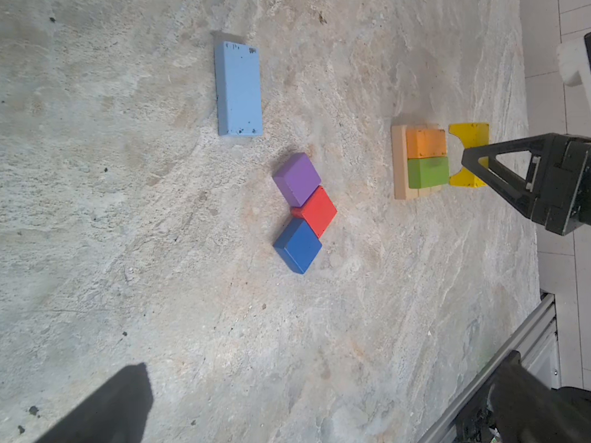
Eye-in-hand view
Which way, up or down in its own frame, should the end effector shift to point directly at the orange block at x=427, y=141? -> down
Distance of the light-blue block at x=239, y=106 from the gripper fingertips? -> 20.0 cm
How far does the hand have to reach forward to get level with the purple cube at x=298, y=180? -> 20.1 cm
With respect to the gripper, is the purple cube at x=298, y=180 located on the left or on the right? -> left
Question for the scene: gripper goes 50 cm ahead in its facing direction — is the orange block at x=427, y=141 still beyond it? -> nope
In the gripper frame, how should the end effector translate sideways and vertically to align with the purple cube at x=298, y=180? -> 1.6 cm left, 5.2 cm down
